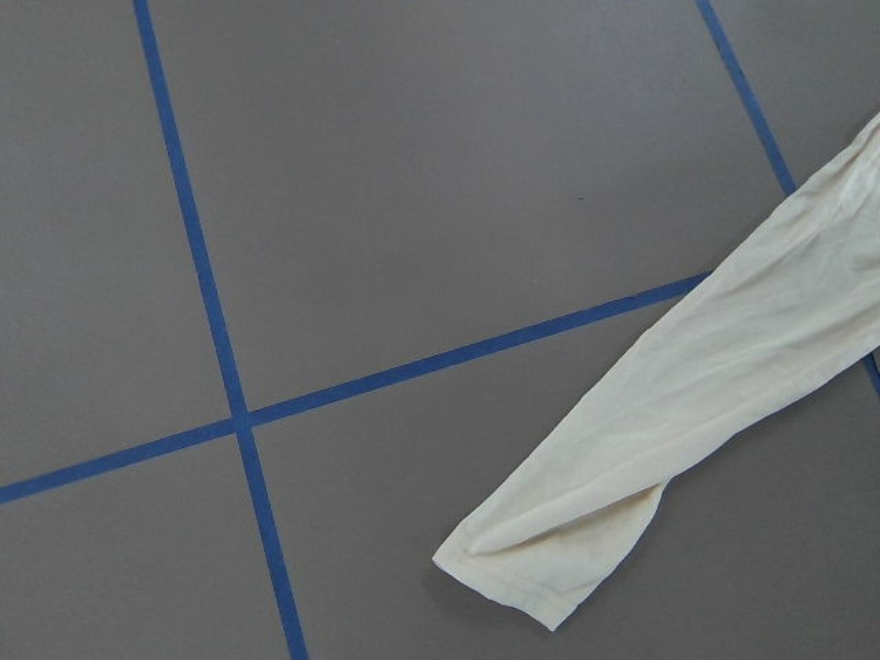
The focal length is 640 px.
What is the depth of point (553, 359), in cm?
41.4
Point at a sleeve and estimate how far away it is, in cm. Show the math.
Pixel: (784, 316)
Endpoints: (649, 330), (741, 428)
Span in pixels = √((741 − 649)² + (428 − 330)²) = 134 px
Actual span ≈ 8.1 cm
Depth = focal length × actual span / span in pixels = 640 × 8.1 / 134 = 38.7 cm
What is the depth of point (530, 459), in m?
0.39
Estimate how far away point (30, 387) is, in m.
0.40
